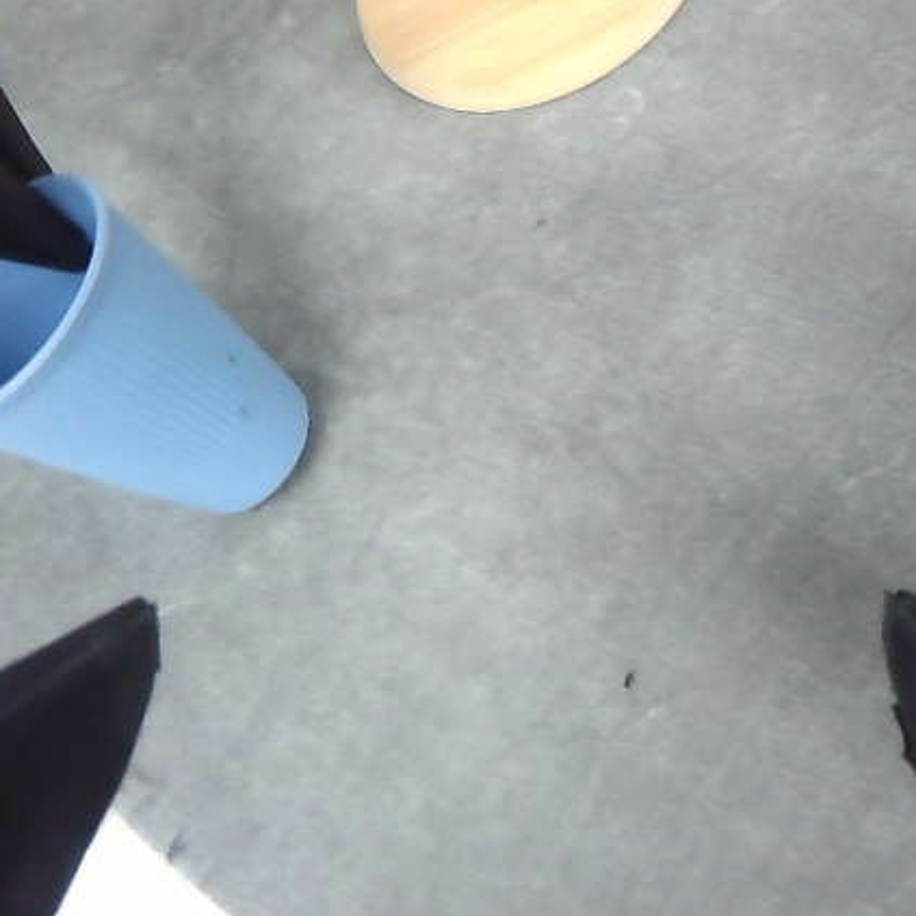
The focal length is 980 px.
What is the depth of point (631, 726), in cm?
29.0
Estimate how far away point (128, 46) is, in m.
0.465
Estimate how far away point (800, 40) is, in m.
0.353
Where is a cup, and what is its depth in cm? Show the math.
Pixel: (105, 373)
Edge pixels: (79, 472), (147, 246)
Size in pixels = sqrt((147 - 79)^2 + (472 - 246)^2) = 236 px
True size: about 6.5 cm
Distance from the camera = focal length * true size / size in pixels = 980 * 6.5 / 236 = 27.0 cm
